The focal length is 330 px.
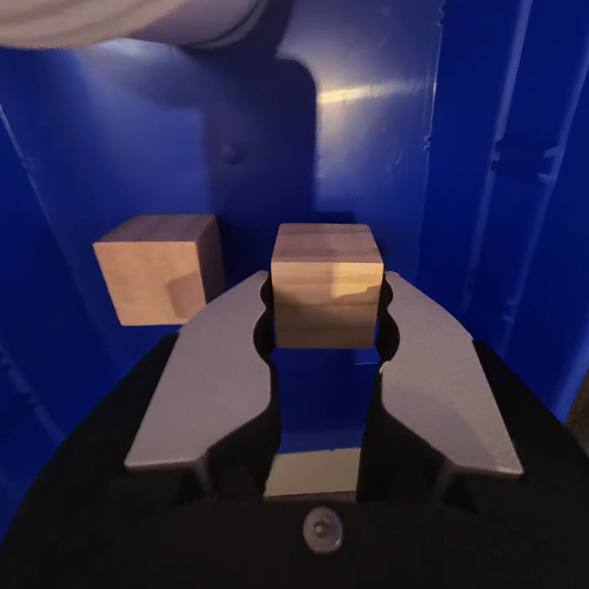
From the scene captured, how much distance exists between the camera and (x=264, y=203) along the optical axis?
6.55 inches

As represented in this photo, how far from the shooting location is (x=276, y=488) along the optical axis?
282 millimetres

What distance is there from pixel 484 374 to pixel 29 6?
0.095 metres

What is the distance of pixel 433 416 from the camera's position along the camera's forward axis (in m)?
0.068

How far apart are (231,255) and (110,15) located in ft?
0.458

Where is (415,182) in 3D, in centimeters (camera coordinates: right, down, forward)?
(6.0, -5.5, 15.9)

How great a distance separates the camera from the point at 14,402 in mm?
153

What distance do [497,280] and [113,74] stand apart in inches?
6.72

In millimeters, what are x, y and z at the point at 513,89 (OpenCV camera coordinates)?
(68, -63, 97)

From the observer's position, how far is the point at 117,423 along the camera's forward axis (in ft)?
0.234

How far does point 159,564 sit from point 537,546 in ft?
0.183

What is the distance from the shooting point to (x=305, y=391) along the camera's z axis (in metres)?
0.201

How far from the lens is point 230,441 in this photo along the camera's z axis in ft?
0.218

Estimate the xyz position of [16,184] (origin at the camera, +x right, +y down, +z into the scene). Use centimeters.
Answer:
(-11.8, -4.7, 15.7)

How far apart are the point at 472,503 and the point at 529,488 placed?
0.037 ft

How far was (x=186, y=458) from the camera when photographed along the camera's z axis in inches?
2.50

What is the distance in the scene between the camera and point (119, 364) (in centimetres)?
21.4
